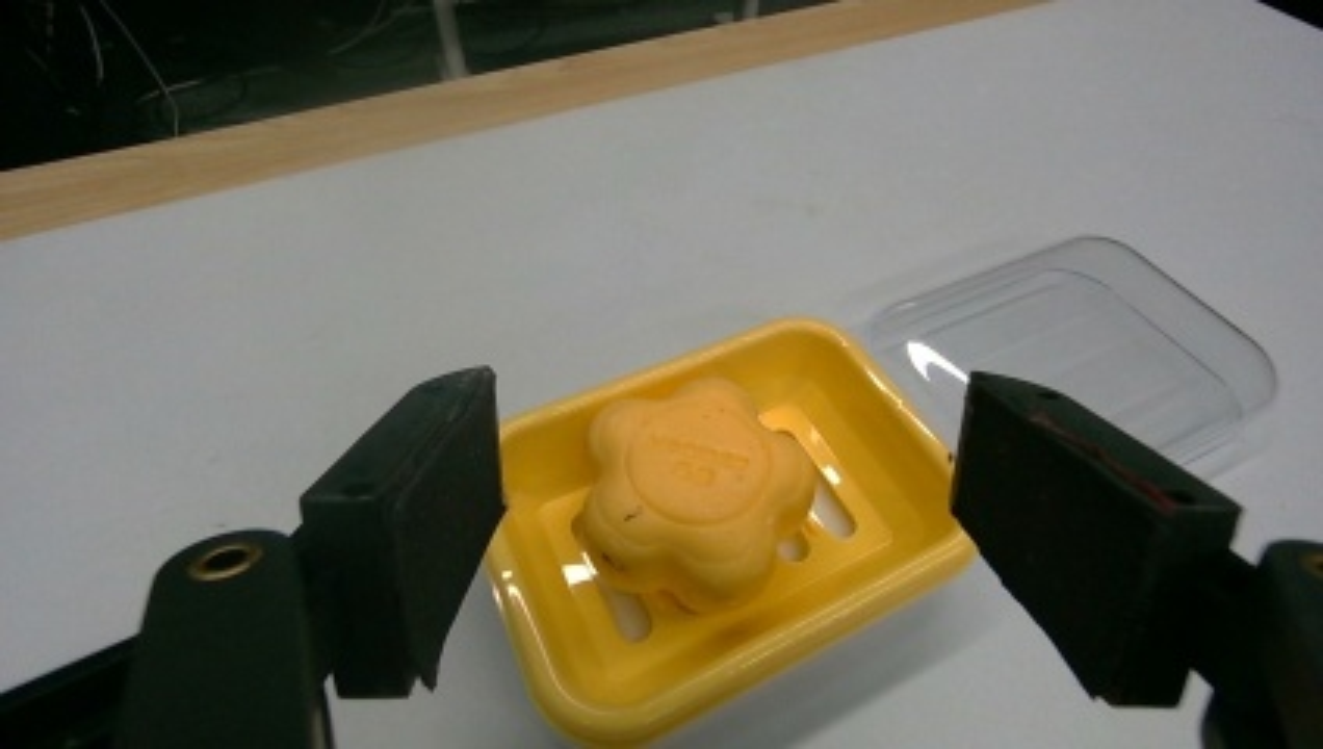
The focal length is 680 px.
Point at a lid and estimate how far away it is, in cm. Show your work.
Location: (1096, 332)
Opposite edges: (860, 324), (1275, 370)
Size in the image = √((1275 - 860)² + (370 - 324)²) = 418 px
Real size ≈ 16.3 cm
Distance from the camera = focal length · real size / size in the image = 680 · 16.3 / 418 = 26.5 cm
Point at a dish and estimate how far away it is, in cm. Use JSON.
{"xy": [875, 516], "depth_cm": 20.8}
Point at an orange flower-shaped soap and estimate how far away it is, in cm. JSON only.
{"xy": [697, 488], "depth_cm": 17.2}
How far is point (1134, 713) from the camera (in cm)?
18.6
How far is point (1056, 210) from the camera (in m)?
0.32
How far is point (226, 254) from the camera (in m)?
0.28
